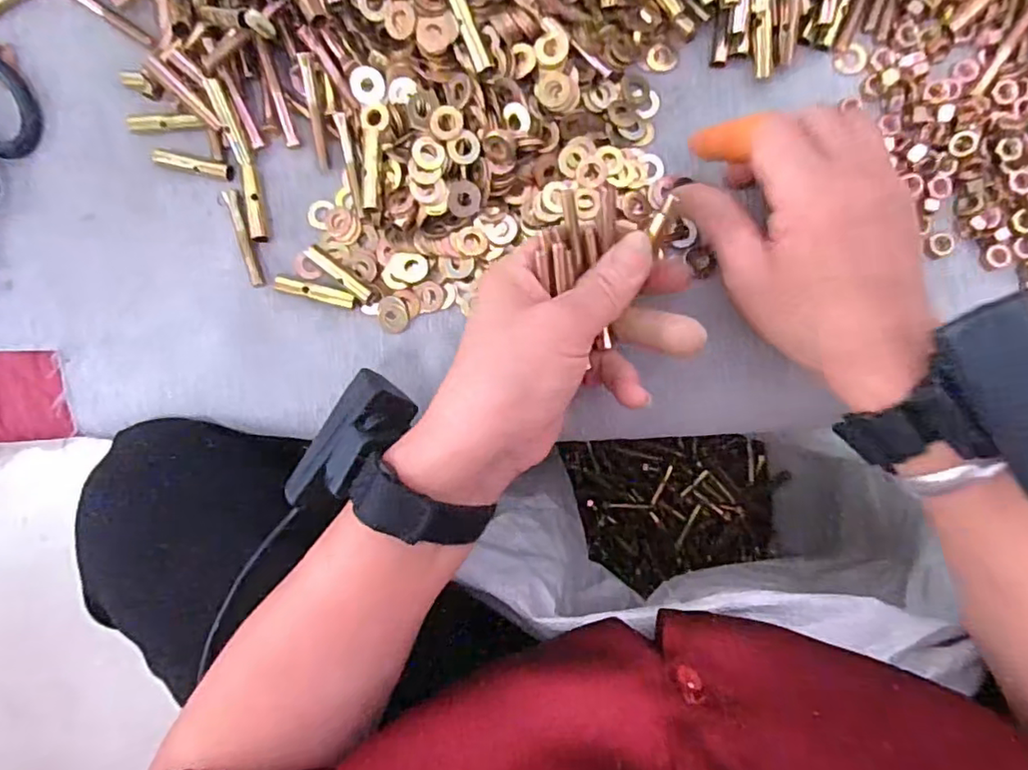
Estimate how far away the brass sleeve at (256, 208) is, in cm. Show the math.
Opposite edges: (246, 164), (261, 241)
Physical size ~ 4.3 cm
Apparent size = sqrt((261 - 246)**2 + (241 - 164)**2) = 78 px
Focal length ~ 600 px
Depth = focal length * physical size / apparent size = 600 * 4.3 / 78 = 33.1 cm
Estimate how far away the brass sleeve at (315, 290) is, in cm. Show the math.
Opposite edges: (273, 281), (357, 302)
Physical size ~ 4.7 cm
Apparent size = sqrt((357 - 273)**2 + (302 - 281)**2) = 87 px
Depth = focal length * physical size / apparent size = 600 * 4.7 / 87 = 32.4 cm
